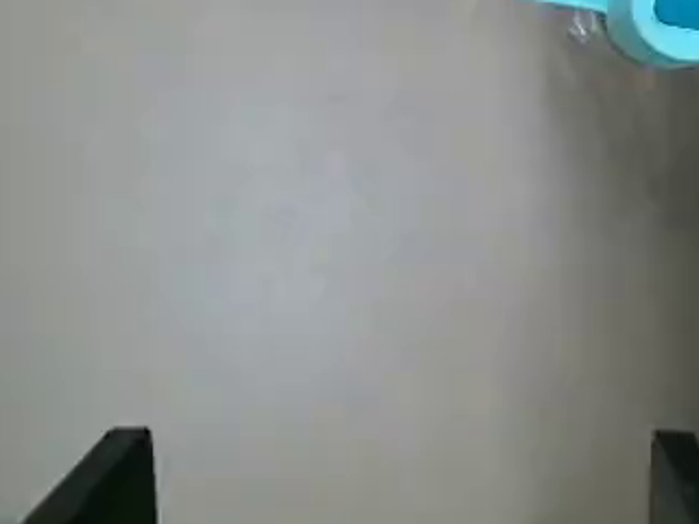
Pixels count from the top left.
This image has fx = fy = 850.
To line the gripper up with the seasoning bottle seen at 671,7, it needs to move 10.7 cm right.
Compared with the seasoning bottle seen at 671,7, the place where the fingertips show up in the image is lower.
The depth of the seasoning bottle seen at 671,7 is 40.1 cm.
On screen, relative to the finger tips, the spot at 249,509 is lower.
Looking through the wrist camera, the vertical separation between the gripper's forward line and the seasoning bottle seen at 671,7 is 9.6 cm up.
